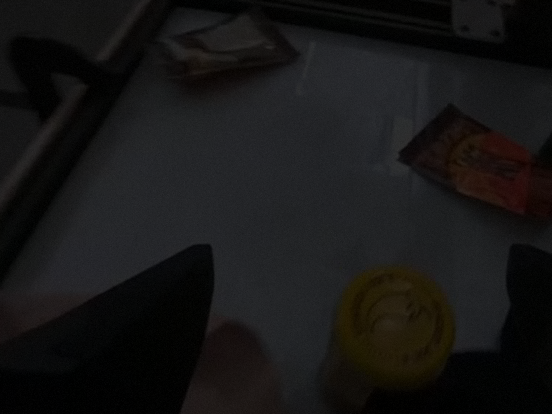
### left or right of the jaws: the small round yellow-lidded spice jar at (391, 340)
right

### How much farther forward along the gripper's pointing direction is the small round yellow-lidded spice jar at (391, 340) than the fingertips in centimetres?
5.5 centimeters

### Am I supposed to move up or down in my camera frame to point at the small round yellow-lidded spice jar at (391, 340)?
down

